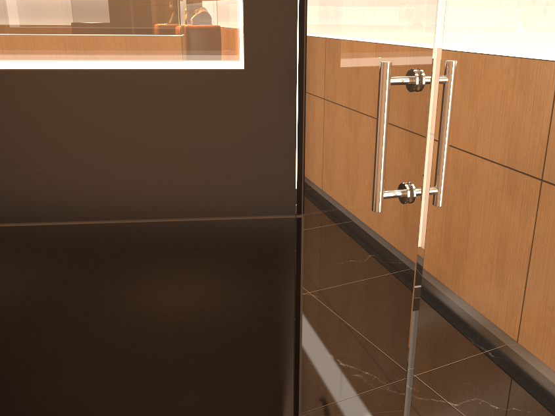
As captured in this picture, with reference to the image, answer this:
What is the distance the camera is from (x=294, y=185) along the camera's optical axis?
208 centimetres

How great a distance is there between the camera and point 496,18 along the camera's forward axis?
2.81m

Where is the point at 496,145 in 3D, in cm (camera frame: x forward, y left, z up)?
(288, -109, 31)

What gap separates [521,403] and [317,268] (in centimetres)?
132

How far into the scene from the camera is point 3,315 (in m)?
2.13

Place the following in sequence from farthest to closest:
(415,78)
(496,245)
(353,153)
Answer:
(496,245) → (353,153) → (415,78)

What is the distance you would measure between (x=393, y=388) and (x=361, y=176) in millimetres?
535

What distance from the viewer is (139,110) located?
195 centimetres

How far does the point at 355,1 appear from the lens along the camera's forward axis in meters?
1.45

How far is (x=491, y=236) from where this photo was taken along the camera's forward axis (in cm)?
298

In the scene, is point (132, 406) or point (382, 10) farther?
point (132, 406)

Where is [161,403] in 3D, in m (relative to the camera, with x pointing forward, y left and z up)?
(2.31, 0.46, -0.77)

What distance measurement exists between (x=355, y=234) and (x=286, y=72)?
26.3 inches

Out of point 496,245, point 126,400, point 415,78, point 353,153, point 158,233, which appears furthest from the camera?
point 496,245

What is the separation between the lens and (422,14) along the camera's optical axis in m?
1.15

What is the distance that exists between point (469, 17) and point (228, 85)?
5.51ft

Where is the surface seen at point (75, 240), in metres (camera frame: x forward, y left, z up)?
(2.07, 0.71, -0.11)

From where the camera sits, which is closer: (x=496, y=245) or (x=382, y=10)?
(x=382, y=10)

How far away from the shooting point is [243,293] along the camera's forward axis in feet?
7.20

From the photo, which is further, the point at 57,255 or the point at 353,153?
the point at 57,255

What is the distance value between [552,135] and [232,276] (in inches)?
59.4

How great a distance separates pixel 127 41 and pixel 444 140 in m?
1.12

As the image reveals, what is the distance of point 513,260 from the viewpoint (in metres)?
2.82
